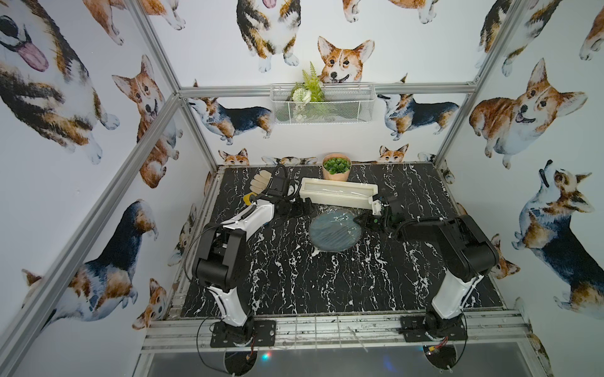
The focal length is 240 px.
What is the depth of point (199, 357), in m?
0.689
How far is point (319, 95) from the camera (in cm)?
85.9
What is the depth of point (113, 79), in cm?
64.8
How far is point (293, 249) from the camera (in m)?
0.944
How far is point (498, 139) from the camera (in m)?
0.877
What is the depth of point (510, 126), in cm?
82.5
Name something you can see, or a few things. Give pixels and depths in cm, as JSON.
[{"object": "pink pot with green plant", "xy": [336, 166], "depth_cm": 103.4}, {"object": "aluminium front rail frame", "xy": [498, 332], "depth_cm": 76.0}, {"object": "green fern with white flower", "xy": [310, 89], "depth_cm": 83.5}]
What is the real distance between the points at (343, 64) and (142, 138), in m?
0.738
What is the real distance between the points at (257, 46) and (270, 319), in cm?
95.0
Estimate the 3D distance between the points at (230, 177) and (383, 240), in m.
0.806
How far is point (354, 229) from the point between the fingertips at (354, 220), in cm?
4.4
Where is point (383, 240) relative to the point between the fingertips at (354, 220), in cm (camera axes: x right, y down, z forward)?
11.7, 8.0, -2.5
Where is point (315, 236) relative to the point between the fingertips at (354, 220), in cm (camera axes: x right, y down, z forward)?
-16.4, 6.2, -3.7
